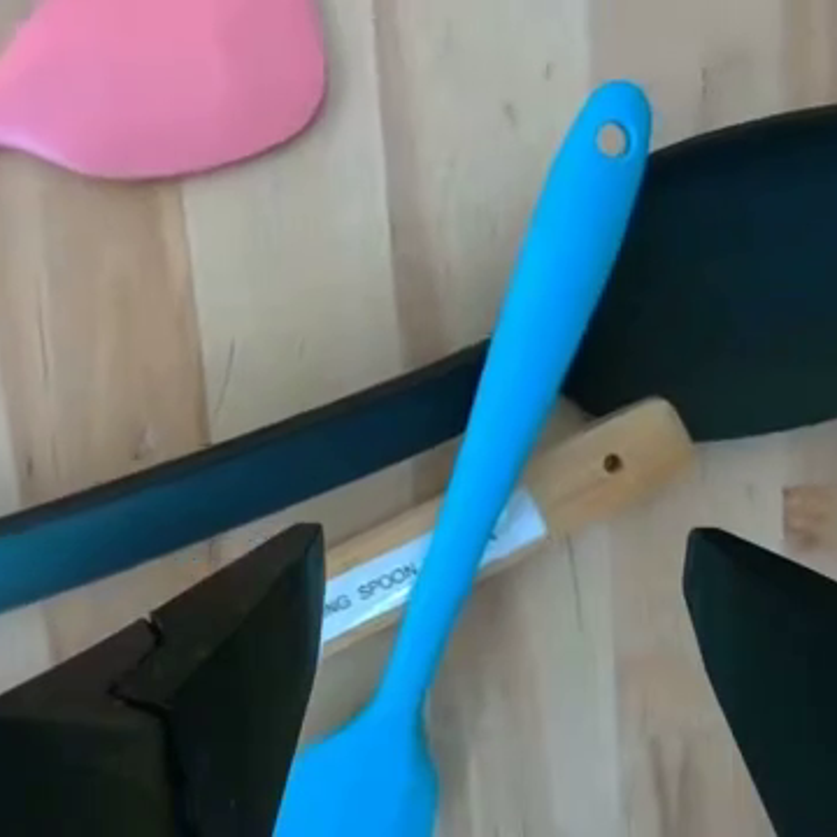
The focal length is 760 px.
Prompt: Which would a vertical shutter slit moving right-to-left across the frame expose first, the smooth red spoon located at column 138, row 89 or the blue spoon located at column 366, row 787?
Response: the blue spoon

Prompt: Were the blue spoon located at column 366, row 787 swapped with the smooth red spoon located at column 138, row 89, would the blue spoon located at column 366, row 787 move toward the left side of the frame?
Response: yes

